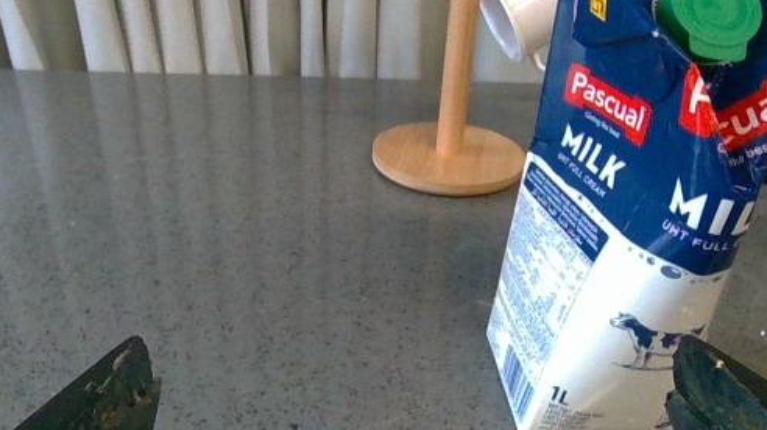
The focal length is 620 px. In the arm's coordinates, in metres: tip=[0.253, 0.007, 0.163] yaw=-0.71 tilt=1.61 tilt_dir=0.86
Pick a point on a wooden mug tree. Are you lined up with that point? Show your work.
Wooden mug tree: pixel (445, 158)
Going straight down, the gripper lands: below the image
Gap right in the image ≈ 0.080 m
Gap up in the image ≈ 0.390 m
Image right, in the arm's axes = (cos(yaw), sin(yaw)) = (cos(-0.71), sin(-0.71)) = (0.758, -0.652)
Image up, in the arm's axes = (-sin(yaw), cos(yaw)) = (0.652, 0.758)
Move = gap right * image right + gap up * image up = 0.080 * (0.758, -0.652) + 0.390 * (0.652, 0.758) = (0.315, 0.243) m
New position = tip + move = (0.253, 0.007) + (0.315, 0.243) = (0.568, 0.250) m
Length of the move = sqrt(0.315^2 + 0.243^2) = 0.398 m
Lined up (within 0.02 m)? 0.398 >= 0.02, so no
